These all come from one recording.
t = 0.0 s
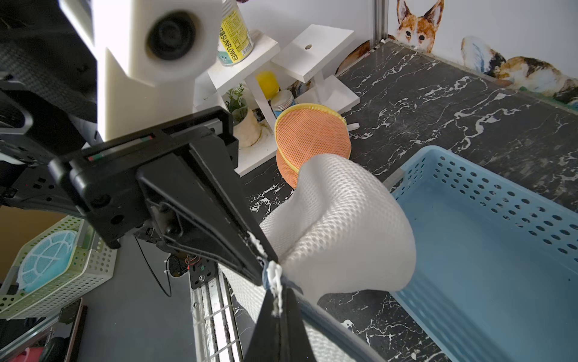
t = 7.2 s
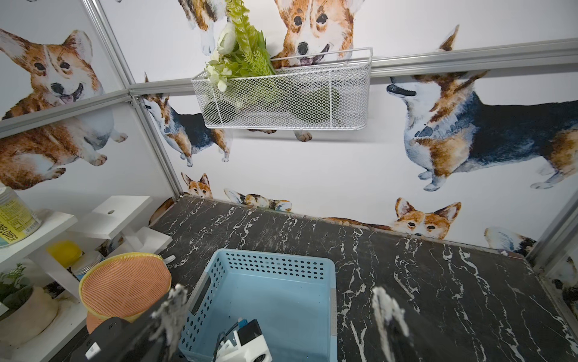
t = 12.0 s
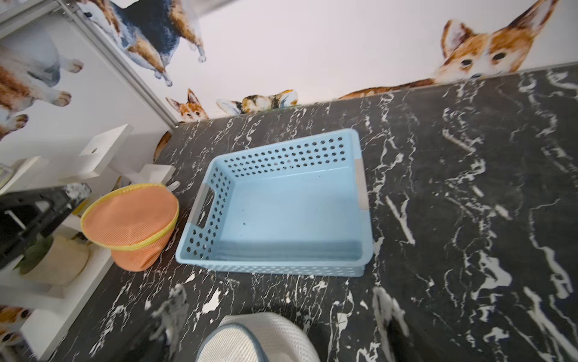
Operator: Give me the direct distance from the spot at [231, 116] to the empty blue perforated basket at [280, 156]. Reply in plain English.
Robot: The straight-line distance between the spot at [231, 116] and the empty blue perforated basket at [280, 156] is 36.4 cm.
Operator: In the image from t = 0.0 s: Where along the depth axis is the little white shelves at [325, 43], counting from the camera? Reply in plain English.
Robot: The depth of the little white shelves at [325, 43] is 46.7 cm.
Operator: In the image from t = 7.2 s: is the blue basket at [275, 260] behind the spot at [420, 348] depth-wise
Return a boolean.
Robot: True
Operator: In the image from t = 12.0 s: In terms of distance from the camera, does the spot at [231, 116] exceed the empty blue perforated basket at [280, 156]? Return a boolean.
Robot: True
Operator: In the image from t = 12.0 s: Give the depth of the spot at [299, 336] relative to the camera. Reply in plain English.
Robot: The spot at [299, 336] is at a depth of 25.9 cm.
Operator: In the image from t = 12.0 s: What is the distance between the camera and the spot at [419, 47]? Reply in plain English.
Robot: Looking through the camera, the spot at [419, 47] is about 42.6 cm away.
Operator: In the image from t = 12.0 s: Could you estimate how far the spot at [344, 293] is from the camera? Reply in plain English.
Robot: The distance between the lens and the spot at [344, 293] is 28.7 cm.
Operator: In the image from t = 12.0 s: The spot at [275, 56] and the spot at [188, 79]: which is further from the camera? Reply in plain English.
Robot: Seen from the camera, of the spot at [275, 56] and the spot at [188, 79] the further one is the spot at [188, 79].
